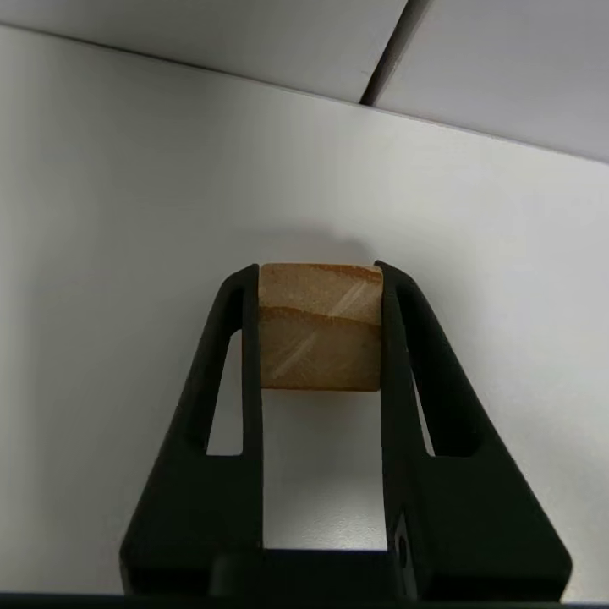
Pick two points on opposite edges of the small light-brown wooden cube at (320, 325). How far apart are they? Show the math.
Physical size ≈ 2.8 cm
Opposite edges: (319, 390), (321, 264)
Size in the image = √((321 - 319)² + (390 - 264)²) = 126 px
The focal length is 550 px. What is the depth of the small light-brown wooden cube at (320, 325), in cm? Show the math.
Distance = focal length × physical size / size in the image = 550 × 2.8 / 126 = 12.2 cm
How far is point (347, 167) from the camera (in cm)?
15.9
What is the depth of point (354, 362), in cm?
12.5
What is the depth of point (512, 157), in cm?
16.3
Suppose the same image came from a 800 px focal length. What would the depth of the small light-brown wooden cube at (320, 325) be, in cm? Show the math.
Distance = focal length × physical size / size in the image = 800 × 2.8 / 126 = 17.8 cm
